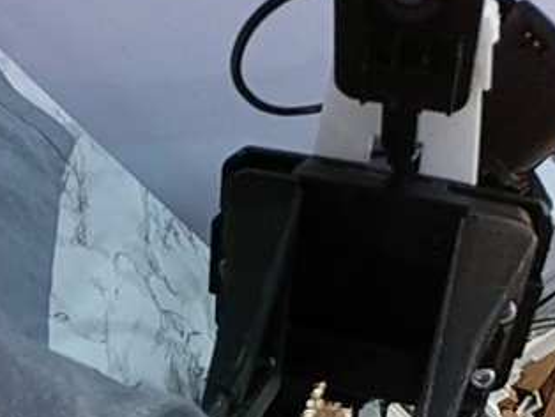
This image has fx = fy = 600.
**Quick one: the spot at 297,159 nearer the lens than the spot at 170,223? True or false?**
True

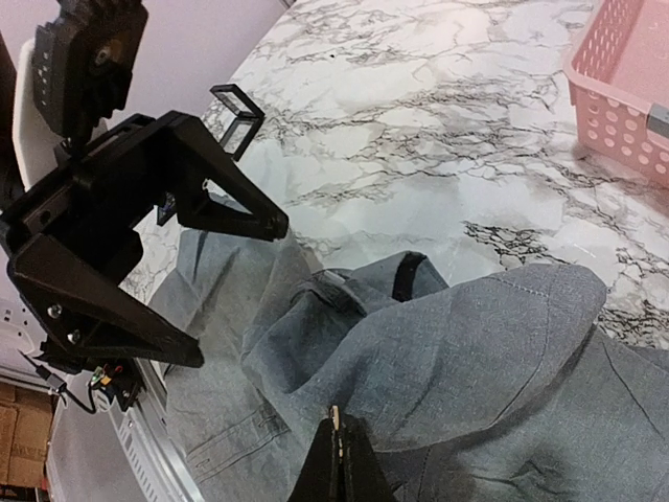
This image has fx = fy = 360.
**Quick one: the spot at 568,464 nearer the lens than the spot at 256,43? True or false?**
True

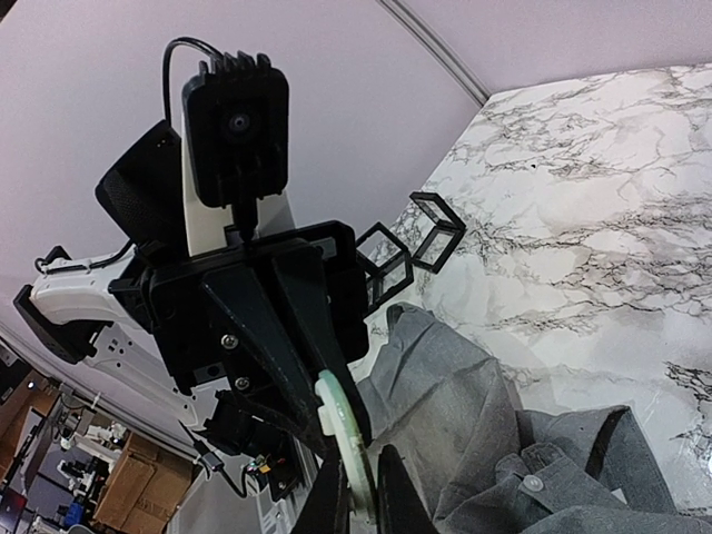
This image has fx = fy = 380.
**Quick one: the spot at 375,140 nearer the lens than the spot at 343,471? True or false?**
False

